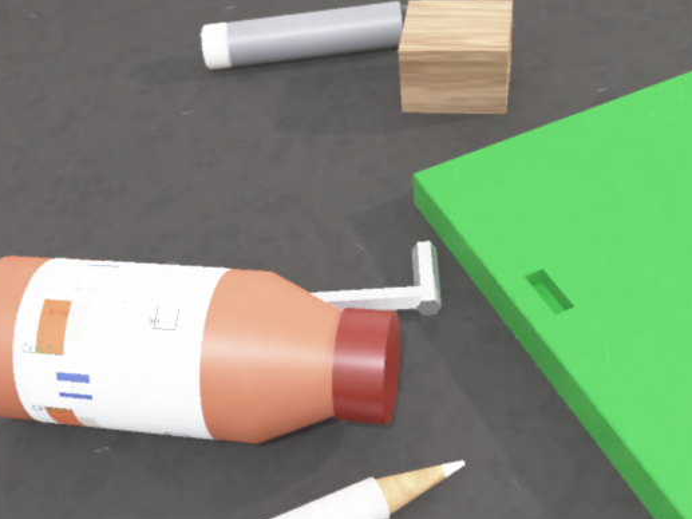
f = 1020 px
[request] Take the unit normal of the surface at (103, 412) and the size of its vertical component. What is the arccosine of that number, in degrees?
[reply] 90
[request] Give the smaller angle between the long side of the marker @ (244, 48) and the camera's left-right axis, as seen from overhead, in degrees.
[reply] 3
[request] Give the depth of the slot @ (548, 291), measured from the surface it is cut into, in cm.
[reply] 0.6
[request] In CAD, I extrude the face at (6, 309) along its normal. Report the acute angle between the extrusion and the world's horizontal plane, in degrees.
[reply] 70
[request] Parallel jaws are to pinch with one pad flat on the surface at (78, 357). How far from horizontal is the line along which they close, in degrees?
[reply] 42
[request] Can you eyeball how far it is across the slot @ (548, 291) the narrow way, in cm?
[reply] 0.6
